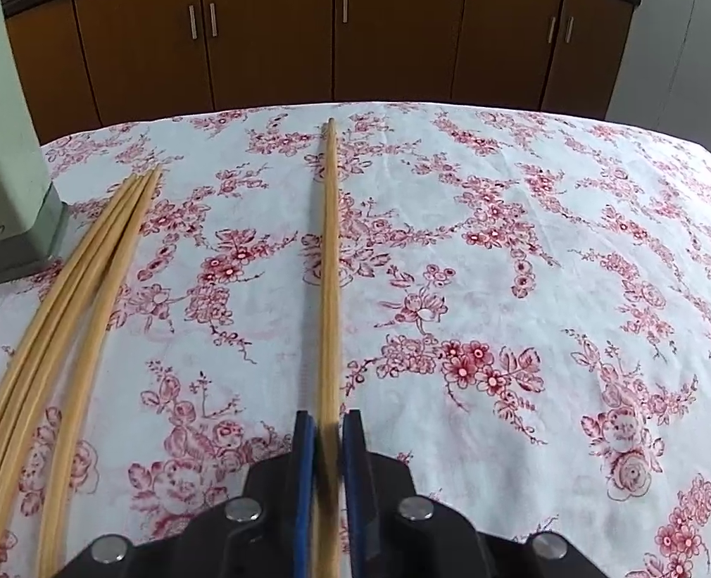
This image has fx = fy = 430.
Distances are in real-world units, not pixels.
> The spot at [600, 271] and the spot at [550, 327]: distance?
I get 6.0 cm.
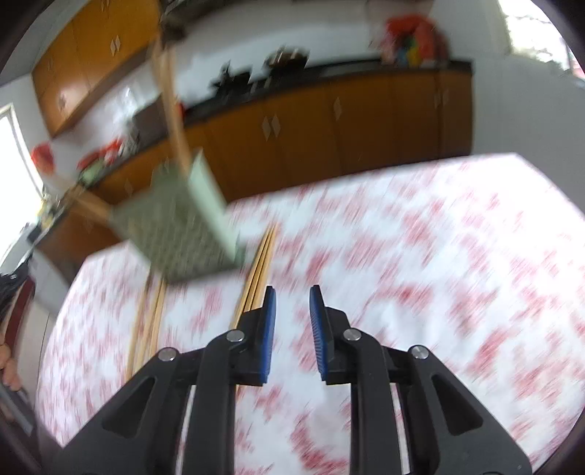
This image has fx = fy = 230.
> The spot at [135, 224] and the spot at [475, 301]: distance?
I get 37.6 cm.
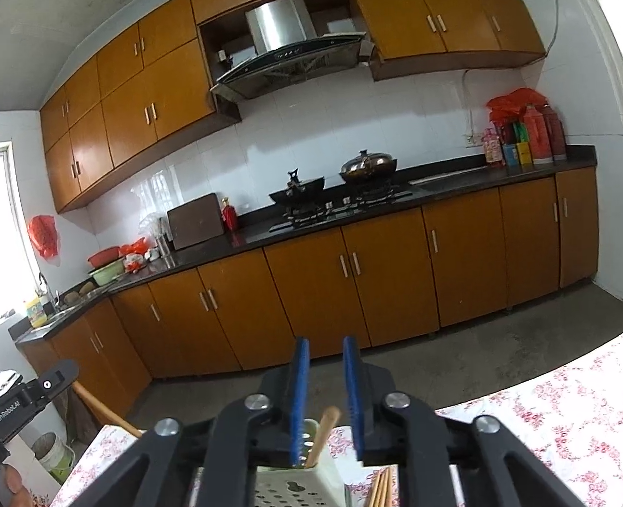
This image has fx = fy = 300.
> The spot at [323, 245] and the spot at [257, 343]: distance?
I get 66.5 cm.
